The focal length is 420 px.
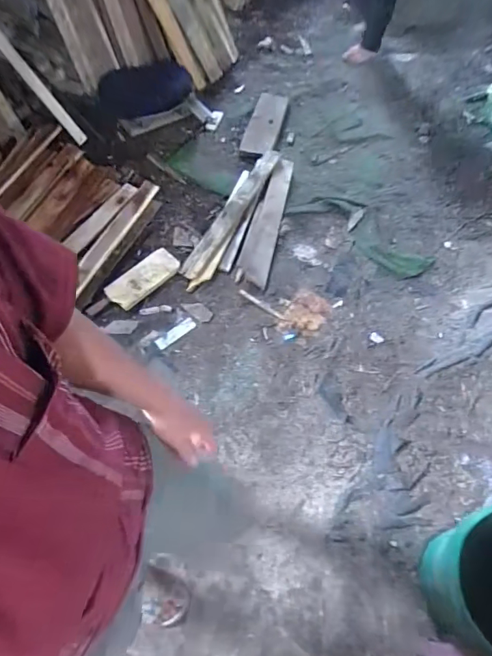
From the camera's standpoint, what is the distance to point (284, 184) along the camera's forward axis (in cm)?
188.6

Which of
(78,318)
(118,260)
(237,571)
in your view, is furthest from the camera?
(118,260)

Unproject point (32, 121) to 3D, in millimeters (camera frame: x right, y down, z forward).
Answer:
(-933, -903, 1855)

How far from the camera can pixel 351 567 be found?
1.18 metres

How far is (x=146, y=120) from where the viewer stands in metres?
2.04

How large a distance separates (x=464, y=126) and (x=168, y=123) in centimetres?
146.4

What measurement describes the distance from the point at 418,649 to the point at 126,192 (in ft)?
5.92

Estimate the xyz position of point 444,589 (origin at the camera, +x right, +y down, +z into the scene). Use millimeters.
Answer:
(502, 661, 1078)

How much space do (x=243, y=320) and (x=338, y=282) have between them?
1.391 ft

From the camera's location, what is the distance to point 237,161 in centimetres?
197.6

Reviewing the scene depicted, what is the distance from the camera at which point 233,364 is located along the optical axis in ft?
5.02

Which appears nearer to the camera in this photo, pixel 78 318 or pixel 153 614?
pixel 78 318

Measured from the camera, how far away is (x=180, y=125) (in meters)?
2.04

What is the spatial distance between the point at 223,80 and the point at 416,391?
1802 mm

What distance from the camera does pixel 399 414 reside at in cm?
139.9

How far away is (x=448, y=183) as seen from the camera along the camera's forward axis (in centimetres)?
189.3

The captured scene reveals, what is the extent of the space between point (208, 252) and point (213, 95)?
109.1 centimetres

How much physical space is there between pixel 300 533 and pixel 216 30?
227.7 cm

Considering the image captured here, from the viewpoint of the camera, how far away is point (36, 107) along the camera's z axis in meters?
1.79

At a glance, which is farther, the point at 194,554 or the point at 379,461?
the point at 379,461

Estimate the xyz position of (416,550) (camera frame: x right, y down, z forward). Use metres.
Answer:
(0.474, 0.620, 1.185)

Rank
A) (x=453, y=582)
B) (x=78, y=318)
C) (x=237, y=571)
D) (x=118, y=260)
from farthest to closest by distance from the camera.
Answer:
(x=118, y=260) > (x=237, y=571) > (x=453, y=582) > (x=78, y=318)

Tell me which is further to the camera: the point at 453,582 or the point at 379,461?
the point at 379,461
